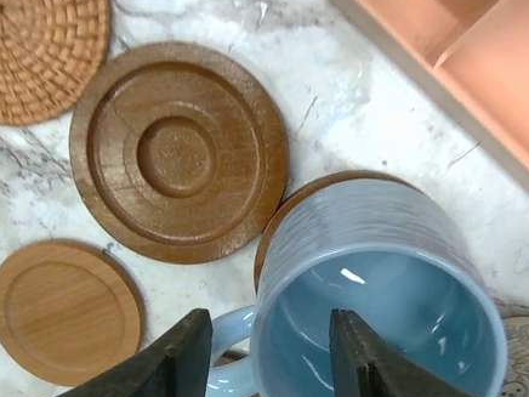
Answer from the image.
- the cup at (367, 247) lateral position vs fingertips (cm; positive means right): 3.2
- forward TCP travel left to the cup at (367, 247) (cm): 2.1
